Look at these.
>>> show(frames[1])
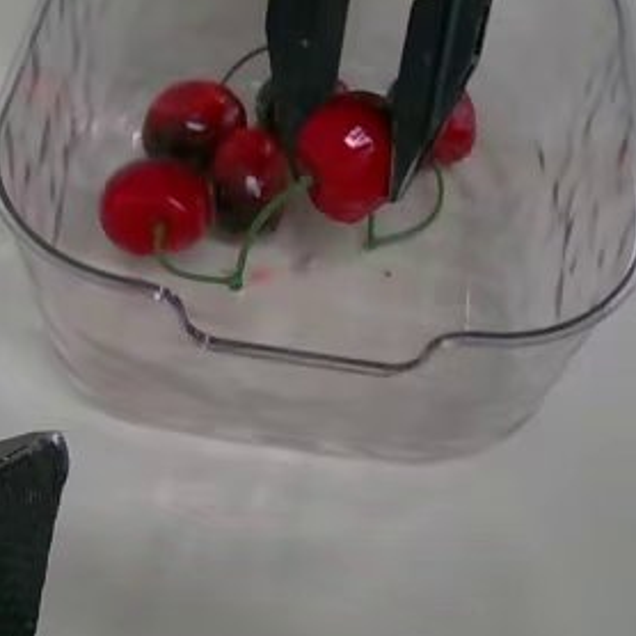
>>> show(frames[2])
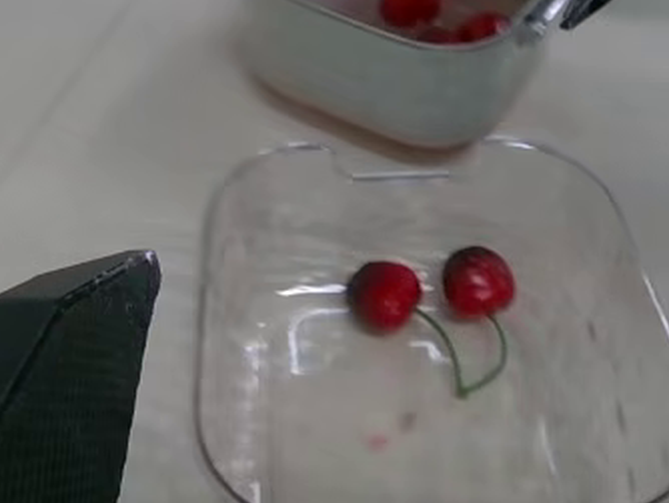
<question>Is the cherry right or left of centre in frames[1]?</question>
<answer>Left</answer>
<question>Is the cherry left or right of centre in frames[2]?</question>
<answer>Right</answer>
